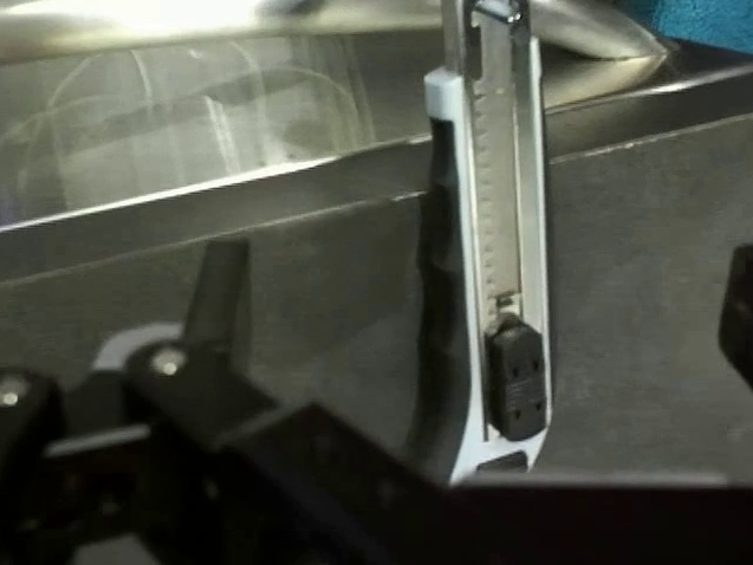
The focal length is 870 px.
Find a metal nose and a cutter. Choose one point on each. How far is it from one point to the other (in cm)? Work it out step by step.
Metal nose: pixel (493, 8), depth: about 22.4 cm
Cutter: pixel (495, 222), depth: about 24.1 cm
Difference in the image plane: about 5.6 cm
Depth difference = 24.1 - 22.4 = 1.7 cm
Straight-line distance = sqrt(difference in the image plane^2 + depth difference^2) = sqrt(5.6^2 + 1.7^2) = 5.9 cm
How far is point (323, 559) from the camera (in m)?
0.083
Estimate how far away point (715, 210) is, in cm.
29.0
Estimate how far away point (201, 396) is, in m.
0.106
